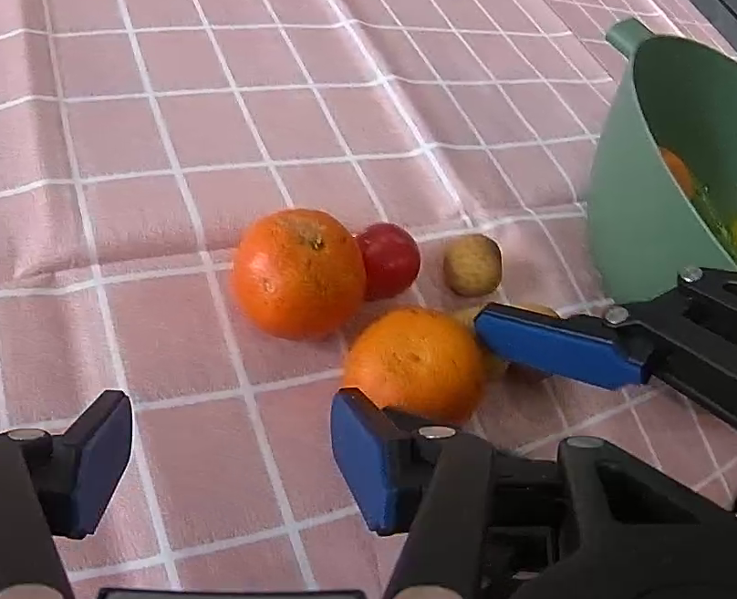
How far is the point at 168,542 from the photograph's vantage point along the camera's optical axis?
18.0 centimetres

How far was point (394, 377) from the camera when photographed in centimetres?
20.2

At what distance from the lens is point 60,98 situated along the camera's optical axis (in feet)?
0.819

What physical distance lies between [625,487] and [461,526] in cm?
2.8

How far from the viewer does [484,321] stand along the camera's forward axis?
21.7cm

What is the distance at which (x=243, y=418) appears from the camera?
0.687 feet

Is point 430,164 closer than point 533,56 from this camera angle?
Yes

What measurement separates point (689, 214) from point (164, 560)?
0.202 metres

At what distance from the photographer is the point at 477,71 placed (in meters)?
0.362

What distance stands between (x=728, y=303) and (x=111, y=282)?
0.634ft

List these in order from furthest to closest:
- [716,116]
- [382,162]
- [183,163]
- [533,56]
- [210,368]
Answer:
[533,56]
[716,116]
[382,162]
[183,163]
[210,368]

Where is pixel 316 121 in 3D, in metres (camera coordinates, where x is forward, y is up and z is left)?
(0.294, 0.078, 0.022)

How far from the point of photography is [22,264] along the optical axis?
0.207 meters

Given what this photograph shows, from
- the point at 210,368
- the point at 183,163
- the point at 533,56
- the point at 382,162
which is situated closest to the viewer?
the point at 210,368

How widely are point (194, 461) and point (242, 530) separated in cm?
2.5

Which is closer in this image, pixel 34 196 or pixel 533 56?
pixel 34 196

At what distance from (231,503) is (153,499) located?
0.90 inches

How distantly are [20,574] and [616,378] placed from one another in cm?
16.6

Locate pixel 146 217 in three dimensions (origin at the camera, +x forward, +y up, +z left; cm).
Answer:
(23.4, 2.9, 7.9)

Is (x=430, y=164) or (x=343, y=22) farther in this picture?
(x=343, y=22)

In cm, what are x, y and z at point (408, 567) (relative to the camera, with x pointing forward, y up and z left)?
(7.3, -3.0, -0.5)

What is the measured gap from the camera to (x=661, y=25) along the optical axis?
51.5cm

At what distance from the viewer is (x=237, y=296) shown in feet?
0.714
